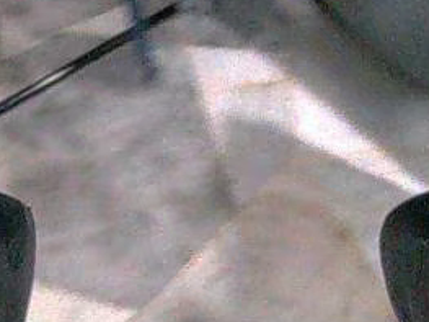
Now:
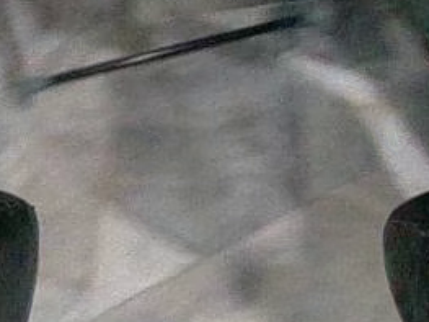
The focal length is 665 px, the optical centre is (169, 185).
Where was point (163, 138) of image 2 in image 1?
[66, 181]
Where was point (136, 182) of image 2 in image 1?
[48, 241]
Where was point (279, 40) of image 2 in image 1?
[159, 35]
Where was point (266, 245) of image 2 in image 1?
[205, 274]
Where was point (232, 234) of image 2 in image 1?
[166, 271]
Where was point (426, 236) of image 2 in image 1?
on the gripper
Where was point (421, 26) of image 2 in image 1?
out of view
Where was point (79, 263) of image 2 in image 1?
out of view
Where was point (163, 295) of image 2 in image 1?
out of view
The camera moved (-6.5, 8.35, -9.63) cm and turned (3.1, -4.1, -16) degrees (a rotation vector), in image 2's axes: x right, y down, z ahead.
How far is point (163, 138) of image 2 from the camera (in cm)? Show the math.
In image 1: (66, 181)
Lens distortion: small
Without the rotation = (66, 181) rotated by (-3.1, 4.1, 16) degrees = (114, 195)
Disparity in y = 195 - 138 = 57 px
Pixels from centre = 195 - 185 = 10 px
Depth = (focal length * move down - pixels from centre * move ahead) / disparity = (665 * 8.35 - 10 * (-9.63)) / 57 = (5552.75 - (-96.3)) / 57 = 5649.05 / 57 = 99.1 cm
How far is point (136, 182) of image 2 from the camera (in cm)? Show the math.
In image 1: (48, 241)
Lens distortion: small
Without the rotation = (48, 241) rotated by (-3.1, 4.1, 16) degrees = (80, 247)
Disparity in y = 247 - 182 = 65 px
Pixels from centre = 247 - 185 = 62 px
Depth = (focal length * move down - pixels from centre * move ahead) / disparity = (665 * 8.35 - 62 * (-9.63)) / 65 = (5552.75 - (-597.06)) / 65 = 6149.81 / 65 = 94.6 cm
